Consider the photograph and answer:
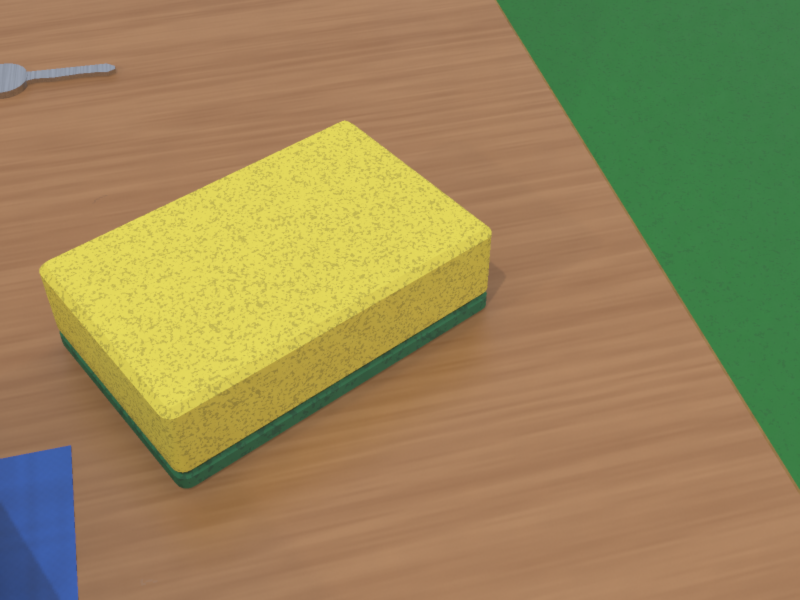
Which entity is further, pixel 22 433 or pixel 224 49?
pixel 224 49

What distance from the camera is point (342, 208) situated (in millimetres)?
306

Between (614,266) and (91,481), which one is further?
(614,266)

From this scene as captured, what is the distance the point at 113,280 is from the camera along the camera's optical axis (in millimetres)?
286

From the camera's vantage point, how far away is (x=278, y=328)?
274 mm

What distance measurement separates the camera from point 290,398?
282 millimetres

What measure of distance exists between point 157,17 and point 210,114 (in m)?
0.072

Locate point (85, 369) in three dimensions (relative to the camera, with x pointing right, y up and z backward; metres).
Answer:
(-0.087, -0.019, -0.302)

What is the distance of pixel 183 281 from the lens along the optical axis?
0.938 ft

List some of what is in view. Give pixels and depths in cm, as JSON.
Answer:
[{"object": "sponge", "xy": [266, 296], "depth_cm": 28.2}]

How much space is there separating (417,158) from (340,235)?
8.3 cm

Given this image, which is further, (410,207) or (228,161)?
(228,161)

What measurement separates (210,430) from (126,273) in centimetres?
5.1

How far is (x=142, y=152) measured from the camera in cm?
37.5

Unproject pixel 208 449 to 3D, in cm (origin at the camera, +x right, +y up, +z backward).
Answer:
(-4.8, -3.7, -27.2)

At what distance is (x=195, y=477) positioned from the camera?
275 millimetres

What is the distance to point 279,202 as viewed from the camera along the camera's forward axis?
0.308 meters

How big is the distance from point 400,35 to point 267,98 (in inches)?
2.53
